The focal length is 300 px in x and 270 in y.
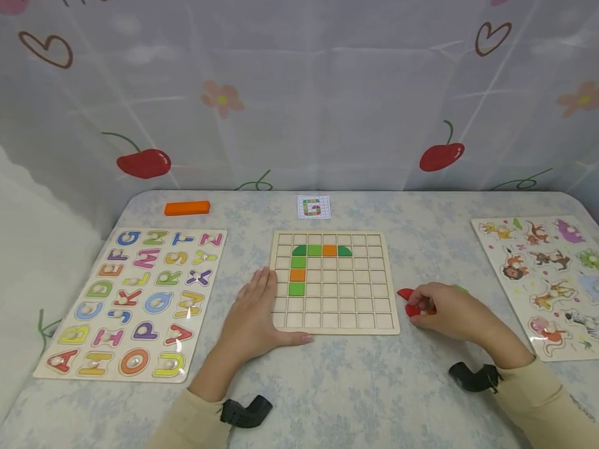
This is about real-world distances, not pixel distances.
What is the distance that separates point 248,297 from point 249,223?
0.191m

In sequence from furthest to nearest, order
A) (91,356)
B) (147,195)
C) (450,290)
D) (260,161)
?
(147,195) > (260,161) > (91,356) > (450,290)

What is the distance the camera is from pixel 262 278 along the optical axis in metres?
0.529

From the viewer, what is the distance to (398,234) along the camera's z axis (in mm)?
586

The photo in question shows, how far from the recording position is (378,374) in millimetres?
432

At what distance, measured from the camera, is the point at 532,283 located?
19.61 inches

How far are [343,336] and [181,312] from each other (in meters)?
0.274

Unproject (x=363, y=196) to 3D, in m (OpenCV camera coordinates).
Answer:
(0.142, -0.070, 0.655)

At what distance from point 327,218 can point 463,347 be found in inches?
13.80

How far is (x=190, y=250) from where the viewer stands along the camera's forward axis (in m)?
0.589

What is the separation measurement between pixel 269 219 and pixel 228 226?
87 mm

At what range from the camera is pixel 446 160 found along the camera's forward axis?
61.6cm

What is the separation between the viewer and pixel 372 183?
66.7 cm

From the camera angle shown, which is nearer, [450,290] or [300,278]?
[450,290]

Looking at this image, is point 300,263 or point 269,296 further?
point 300,263

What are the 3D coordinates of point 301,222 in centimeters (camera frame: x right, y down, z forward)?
(0.4, -0.5, 62.9)

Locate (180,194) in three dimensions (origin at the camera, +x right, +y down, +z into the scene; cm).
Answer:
(-26.8, -7.5, 69.4)

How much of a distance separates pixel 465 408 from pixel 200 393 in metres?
0.356

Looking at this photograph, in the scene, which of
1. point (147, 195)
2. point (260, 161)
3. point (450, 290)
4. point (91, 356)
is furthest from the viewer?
point (147, 195)

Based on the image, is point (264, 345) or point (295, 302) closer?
point (264, 345)

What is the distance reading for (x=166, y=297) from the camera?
0.528m

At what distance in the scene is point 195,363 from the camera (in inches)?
18.27

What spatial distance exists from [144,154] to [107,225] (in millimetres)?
178
